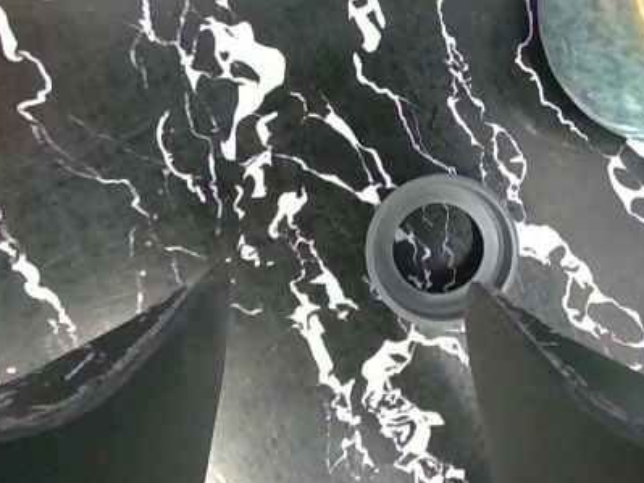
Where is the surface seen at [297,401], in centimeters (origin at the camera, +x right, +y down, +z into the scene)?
(-1.0, 6.8, 27.4)

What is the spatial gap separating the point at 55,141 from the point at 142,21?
0.204 ft

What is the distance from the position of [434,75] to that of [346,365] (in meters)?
0.128

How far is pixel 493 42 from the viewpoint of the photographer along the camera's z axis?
0.848ft

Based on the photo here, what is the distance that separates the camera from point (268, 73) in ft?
0.861

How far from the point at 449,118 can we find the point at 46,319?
0.191 metres

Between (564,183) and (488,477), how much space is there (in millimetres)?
178

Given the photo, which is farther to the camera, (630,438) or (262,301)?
(262,301)

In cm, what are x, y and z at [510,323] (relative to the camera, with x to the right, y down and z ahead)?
(3.4, 1.5, 11.3)

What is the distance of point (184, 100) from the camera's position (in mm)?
265

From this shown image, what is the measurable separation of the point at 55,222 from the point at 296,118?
0.111 meters

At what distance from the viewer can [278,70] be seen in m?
0.262

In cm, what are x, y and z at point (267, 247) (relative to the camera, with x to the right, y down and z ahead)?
(-2.3, 0.2, 26.9)

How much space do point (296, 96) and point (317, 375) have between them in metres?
0.118

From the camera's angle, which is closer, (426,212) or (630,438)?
(630,438)

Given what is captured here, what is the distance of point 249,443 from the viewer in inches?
10.88

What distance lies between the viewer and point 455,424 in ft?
0.894

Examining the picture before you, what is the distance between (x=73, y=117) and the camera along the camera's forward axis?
0.875ft

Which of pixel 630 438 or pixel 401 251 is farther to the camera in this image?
pixel 401 251

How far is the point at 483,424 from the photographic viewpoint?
0.118 meters

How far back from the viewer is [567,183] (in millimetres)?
262
